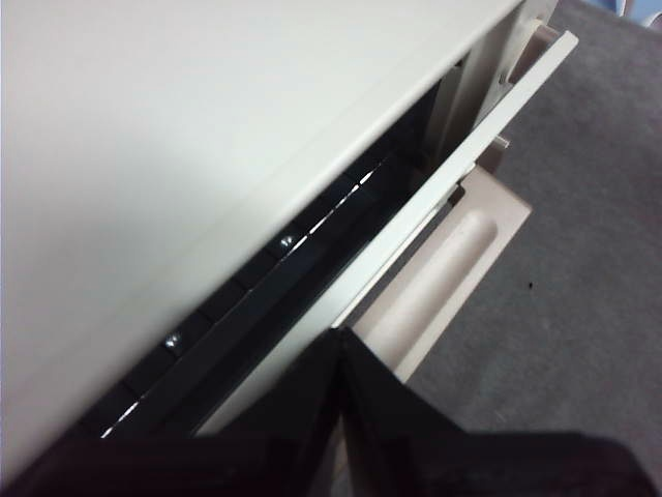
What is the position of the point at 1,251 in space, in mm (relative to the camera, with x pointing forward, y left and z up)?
(123, 88, -1)

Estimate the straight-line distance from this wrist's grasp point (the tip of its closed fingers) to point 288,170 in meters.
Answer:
0.057

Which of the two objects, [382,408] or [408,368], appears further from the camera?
[408,368]

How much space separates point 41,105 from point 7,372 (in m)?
0.079

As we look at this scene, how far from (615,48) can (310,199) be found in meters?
0.466

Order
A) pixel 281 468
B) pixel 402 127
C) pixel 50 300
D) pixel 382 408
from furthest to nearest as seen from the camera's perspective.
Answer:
pixel 402 127, pixel 50 300, pixel 382 408, pixel 281 468

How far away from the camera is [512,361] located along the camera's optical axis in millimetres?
313

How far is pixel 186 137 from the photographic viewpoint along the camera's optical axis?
0.461ft

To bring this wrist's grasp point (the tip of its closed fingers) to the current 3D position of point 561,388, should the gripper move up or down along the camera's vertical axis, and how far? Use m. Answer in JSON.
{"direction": "down", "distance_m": 0.061}

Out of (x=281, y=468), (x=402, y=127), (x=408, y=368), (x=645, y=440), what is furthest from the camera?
(x=645, y=440)

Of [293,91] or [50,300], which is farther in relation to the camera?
[293,91]

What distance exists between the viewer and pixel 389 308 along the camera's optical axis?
14.3 cm

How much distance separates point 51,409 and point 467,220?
0.417 ft

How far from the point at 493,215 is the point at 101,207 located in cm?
12.0

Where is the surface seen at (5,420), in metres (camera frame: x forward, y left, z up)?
(0.107, 0.076, -0.039)

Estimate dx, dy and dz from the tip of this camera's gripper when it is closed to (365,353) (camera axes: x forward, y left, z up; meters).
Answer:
(-0.011, -0.005, 0.005)

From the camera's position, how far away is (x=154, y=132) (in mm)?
140

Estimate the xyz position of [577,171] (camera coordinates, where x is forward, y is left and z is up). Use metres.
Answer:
(0.389, -0.197, 0.064)

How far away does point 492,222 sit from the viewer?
156 mm

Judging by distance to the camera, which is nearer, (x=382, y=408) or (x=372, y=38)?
(x=382, y=408)

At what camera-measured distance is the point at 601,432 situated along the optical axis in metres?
0.296

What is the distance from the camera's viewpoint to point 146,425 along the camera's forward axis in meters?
0.176

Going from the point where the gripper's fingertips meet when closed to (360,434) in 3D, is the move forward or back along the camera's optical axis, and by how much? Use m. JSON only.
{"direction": "back", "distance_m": 0.030}

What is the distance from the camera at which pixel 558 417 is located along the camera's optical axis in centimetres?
30.0

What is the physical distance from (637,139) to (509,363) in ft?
0.798

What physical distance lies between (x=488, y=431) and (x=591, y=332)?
0.102 metres

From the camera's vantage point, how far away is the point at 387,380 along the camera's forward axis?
0.319 feet
